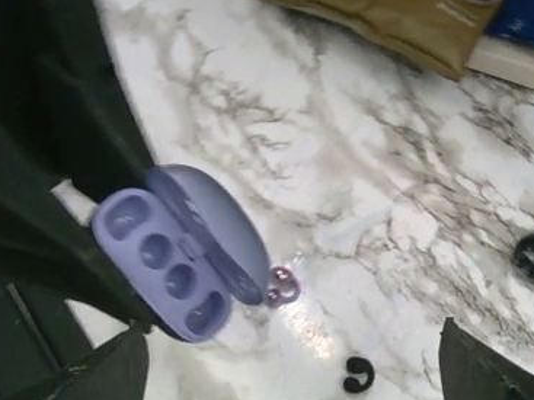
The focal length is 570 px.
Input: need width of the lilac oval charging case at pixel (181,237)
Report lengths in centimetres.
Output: 4.7 cm
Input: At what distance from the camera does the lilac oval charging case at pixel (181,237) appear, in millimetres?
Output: 209 mm
